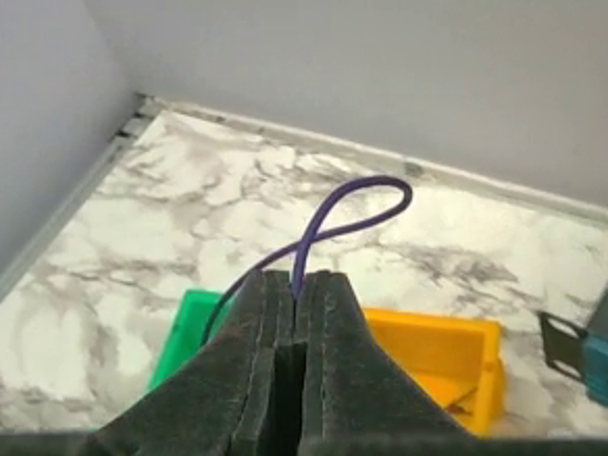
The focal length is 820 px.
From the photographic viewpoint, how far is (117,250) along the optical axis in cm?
79.3

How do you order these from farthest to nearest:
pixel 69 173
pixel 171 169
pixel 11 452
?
pixel 69 173 > pixel 171 169 > pixel 11 452

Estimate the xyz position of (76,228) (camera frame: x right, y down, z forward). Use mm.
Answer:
(-226, -1, 824)

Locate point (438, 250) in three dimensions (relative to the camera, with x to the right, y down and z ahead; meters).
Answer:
(0.116, 0.019, 0.702)

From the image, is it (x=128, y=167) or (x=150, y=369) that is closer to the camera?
(x=150, y=369)

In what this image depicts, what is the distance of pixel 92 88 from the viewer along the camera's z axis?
0.899 meters

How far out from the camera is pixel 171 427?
0.263ft

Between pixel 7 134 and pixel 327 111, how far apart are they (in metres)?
0.320

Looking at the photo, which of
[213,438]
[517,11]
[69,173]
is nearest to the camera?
[213,438]

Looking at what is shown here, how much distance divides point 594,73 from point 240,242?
1.140ft

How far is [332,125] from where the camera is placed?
81.1 cm

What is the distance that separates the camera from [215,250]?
76.3 cm

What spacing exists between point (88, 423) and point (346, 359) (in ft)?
2.064

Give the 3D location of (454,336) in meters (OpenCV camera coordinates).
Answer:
(0.105, 0.075, 0.570)

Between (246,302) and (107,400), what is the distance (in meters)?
0.604

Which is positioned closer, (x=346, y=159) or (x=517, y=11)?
(x=517, y=11)

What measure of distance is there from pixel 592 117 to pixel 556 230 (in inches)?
4.34

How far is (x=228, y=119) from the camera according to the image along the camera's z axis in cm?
86.9

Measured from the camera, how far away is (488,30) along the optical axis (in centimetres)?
60.0

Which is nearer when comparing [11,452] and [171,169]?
[11,452]

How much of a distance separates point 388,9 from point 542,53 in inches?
5.00

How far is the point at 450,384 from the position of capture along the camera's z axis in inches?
24.37

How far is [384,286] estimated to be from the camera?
2.274 feet
